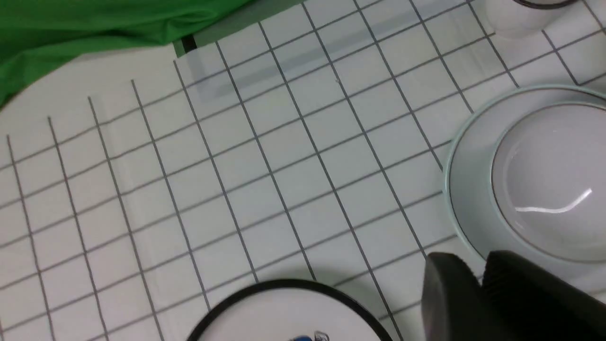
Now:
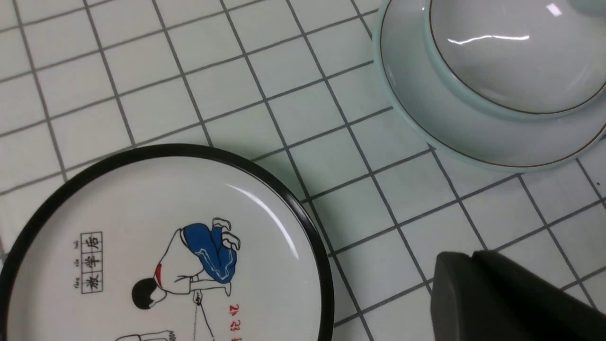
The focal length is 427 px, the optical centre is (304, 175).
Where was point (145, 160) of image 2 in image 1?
[264, 292]
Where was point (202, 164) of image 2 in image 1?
[306, 294]
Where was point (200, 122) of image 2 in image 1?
[301, 249]
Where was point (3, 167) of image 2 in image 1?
[163, 290]
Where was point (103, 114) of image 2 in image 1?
[229, 246]
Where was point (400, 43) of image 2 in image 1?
[466, 179]
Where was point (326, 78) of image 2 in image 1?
[403, 208]
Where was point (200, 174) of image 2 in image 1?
[305, 301]
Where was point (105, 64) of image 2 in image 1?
[229, 205]
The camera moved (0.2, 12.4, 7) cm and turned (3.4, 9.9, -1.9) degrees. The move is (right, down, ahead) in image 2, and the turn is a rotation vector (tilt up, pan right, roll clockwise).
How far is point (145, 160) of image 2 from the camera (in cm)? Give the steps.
In image 1: (264, 292)
Lens distortion: small
With the camera's turn undone = (264, 292) rotated by (-3.4, -9.9, 1.9) degrees = (182, 321)
Shift in y = 321 - 160 = 161 px
Pixels from centre = 321 - 175 = 146 px
Depth = (focal length * move down - pixels from centre * move ahead) / shift = (427 * 12.4 - 146 * 7) / 161 = (5294.8 - 1022) / 161 = 4272.8 / 161 = 26.5 cm
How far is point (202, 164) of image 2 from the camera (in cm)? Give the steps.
In image 1: (306, 294)
Lens distortion: small
With the camera's turn undone = (306, 294) rotated by (-3.4, -9.9, 1.9) degrees = (226, 323)
Shift in y = 323 - 164 = 159 px
Pixels from centre = 323 - 175 = 148 px
Depth = (focal length * move down - pixels from centre * move ahead) / shift = (427 * 12.4 - 148 * 7) / 159 = (5294.8 - 1036) / 159 = 4258.8 / 159 = 26.8 cm
